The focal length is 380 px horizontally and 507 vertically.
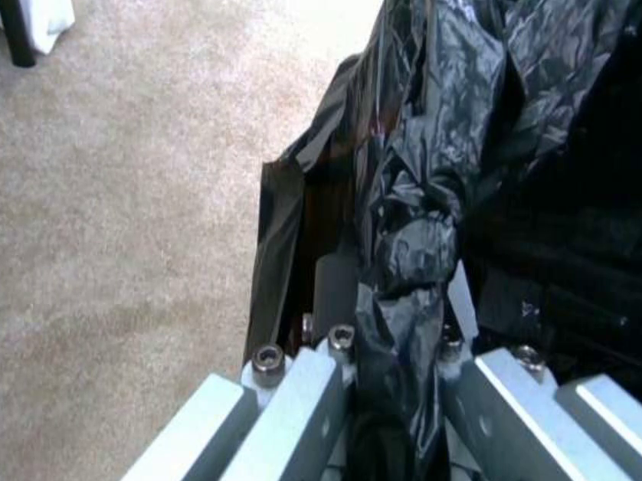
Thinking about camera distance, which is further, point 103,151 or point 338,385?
point 103,151

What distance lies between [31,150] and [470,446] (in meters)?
0.57

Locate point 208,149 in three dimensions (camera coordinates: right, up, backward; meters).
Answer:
(-0.168, 0.102, -0.568)

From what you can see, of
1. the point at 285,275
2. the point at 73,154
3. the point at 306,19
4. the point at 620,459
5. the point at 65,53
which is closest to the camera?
the point at 620,459

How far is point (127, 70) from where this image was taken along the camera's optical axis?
0.60m

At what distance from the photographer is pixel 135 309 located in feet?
1.38

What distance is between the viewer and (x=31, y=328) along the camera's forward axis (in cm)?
37.9

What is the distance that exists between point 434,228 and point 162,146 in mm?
525

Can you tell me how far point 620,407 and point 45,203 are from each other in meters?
0.54

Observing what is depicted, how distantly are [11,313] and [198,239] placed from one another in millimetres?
194

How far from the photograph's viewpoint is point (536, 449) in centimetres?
6.9

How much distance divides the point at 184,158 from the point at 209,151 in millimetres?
39

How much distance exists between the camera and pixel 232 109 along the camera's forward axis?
24.65 inches

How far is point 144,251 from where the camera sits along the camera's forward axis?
18.00 inches

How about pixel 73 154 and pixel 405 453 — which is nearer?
pixel 405 453

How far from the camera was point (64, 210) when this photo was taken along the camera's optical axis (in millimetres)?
451

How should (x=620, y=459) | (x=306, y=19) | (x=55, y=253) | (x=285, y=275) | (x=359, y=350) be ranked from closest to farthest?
1. (x=620, y=459)
2. (x=359, y=350)
3. (x=285, y=275)
4. (x=55, y=253)
5. (x=306, y=19)

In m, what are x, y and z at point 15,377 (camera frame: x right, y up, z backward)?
(-0.285, -0.097, -0.356)

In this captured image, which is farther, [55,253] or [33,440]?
[55,253]

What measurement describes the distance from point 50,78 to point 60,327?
30.7 cm

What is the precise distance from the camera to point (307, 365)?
8.9 cm

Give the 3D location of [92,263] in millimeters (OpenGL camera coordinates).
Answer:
(-259, -20, -431)

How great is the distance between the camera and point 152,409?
377 mm
